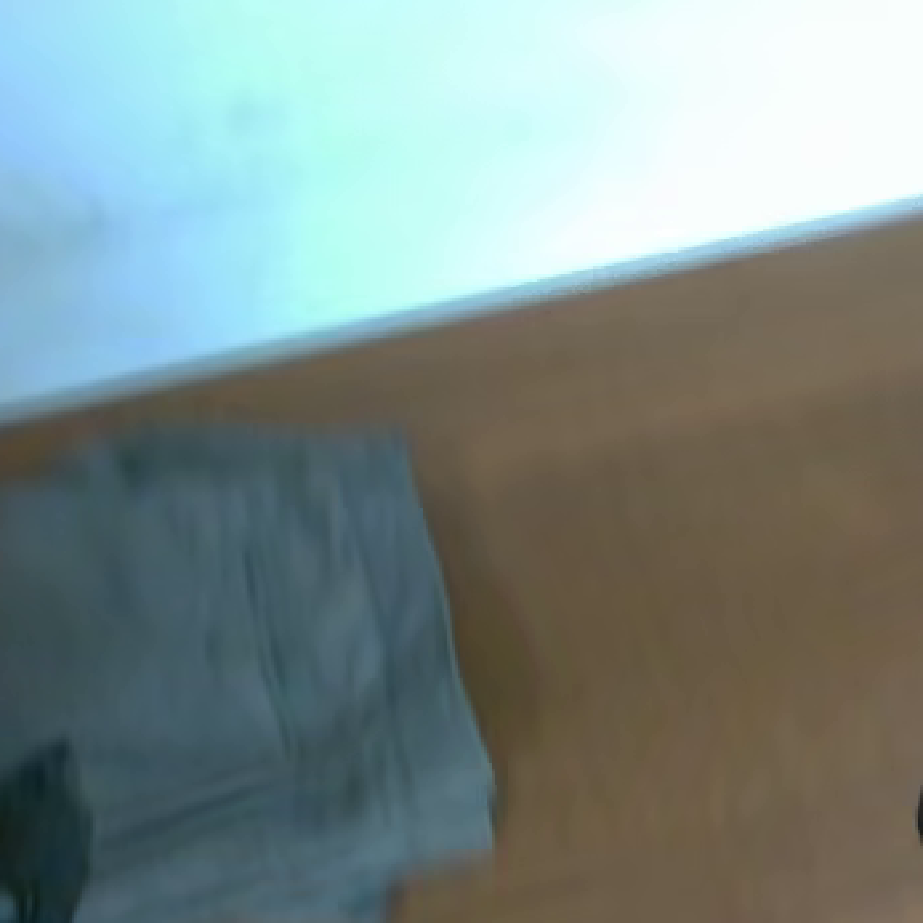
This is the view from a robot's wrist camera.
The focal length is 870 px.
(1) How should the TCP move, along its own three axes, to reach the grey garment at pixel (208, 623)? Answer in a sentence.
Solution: It's 16.0 centimetres to the left, 19.7 centimetres down and 30.3 centimetres forward in the gripper's frame.
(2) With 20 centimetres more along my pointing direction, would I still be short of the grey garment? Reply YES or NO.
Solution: YES
